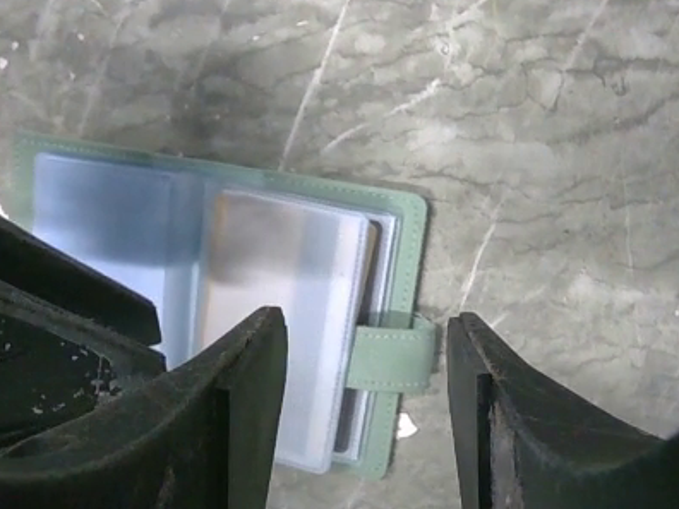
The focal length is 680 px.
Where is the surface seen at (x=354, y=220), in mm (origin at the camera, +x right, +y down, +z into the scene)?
(5, -11, 218)

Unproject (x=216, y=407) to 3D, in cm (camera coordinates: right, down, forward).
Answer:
(-1.9, 2.3, 10.6)

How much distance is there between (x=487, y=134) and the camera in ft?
0.707

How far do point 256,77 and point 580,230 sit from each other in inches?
4.77

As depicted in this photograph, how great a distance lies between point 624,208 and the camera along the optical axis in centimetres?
20.7

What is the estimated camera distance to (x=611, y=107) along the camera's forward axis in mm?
203

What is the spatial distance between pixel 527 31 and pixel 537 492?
0.171 m

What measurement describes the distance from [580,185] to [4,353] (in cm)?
16.6

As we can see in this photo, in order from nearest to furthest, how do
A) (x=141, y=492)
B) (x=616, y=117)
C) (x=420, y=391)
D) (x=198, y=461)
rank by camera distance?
1. (x=141, y=492)
2. (x=198, y=461)
3. (x=616, y=117)
4. (x=420, y=391)

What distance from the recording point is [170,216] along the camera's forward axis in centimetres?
24.9

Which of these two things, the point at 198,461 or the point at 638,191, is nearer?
the point at 198,461

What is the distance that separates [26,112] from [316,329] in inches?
5.58

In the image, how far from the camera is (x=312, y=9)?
0.225m

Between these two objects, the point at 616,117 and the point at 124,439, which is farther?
the point at 616,117

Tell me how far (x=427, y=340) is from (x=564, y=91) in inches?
3.63

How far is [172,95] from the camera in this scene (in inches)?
9.67

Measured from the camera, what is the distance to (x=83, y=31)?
252 millimetres

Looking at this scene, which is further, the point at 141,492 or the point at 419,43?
the point at 419,43

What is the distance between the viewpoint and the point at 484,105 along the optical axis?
0.214 metres

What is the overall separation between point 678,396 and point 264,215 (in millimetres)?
150

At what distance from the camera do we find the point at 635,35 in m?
0.198

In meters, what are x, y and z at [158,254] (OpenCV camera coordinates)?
(-0.065, 0.000, 0.251)

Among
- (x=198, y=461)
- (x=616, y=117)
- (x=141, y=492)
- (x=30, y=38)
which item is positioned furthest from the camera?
(x=30, y=38)
